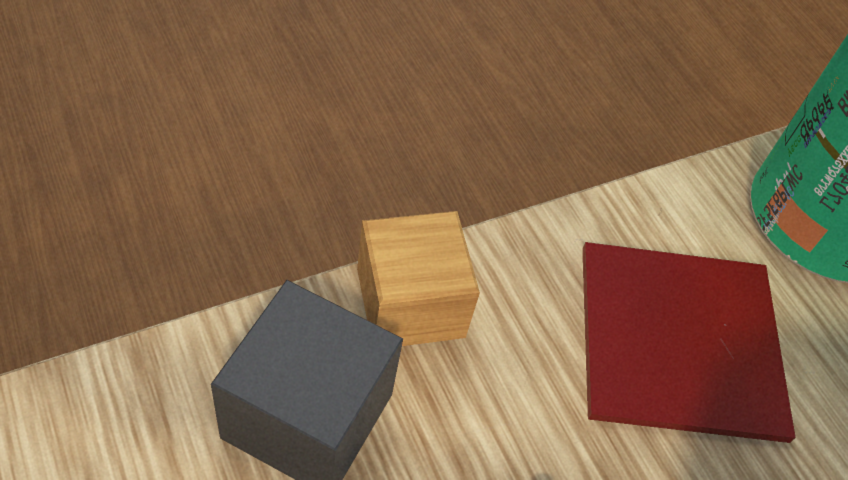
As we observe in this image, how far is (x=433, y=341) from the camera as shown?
32.1 centimetres

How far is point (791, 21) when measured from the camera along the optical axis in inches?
71.27

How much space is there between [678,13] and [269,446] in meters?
1.679

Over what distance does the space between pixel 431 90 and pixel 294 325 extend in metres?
1.349

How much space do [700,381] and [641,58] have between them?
1.464 metres

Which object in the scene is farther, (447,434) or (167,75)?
(167,75)

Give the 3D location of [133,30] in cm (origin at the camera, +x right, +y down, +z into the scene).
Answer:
(-50.3, -36.3, 159.2)

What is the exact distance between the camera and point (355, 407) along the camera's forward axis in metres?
0.262

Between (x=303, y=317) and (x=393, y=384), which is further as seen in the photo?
(x=393, y=384)

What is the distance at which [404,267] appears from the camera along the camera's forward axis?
300 millimetres

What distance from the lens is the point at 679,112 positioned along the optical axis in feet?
5.351

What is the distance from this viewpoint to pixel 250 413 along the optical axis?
10.38 inches

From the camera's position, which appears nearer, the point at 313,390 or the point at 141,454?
the point at 313,390

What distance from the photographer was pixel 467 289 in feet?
0.977

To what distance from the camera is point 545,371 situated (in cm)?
32.1

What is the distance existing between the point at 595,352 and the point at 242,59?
1360mm

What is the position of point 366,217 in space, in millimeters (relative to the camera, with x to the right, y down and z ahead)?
(-89, -35, 1422)
